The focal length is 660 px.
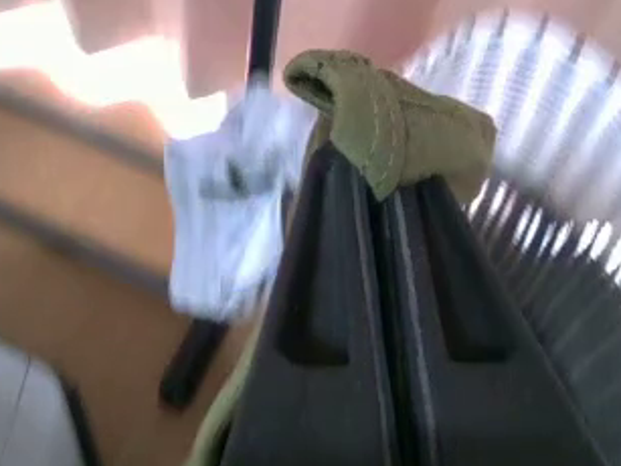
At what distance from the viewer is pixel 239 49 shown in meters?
0.87

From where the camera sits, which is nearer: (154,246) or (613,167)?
(613,167)

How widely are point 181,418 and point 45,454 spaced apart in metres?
0.22

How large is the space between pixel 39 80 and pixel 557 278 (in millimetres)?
724

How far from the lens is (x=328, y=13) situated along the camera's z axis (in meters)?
0.76

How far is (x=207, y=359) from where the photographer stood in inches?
30.83

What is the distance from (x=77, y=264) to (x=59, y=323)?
0.246 feet

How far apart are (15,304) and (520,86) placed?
615 mm

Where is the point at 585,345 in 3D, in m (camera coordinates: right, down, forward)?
(0.260, 0.106, 0.621)

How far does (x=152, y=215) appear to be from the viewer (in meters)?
0.85

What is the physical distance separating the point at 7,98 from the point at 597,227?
762 mm

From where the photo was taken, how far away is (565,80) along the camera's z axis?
0.53 m

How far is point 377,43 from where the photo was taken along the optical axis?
30.83 inches

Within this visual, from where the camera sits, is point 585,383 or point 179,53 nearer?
point 585,383

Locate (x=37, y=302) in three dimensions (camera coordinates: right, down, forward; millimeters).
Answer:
(-324, 82, 789)

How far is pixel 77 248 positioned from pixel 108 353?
0.459 ft

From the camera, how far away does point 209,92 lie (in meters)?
0.95

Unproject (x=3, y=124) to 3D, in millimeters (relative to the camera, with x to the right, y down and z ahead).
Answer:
(-414, -146, 880)

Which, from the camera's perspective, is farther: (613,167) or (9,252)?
(9,252)

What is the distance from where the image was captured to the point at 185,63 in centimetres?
90.2

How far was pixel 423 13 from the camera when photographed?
723 millimetres
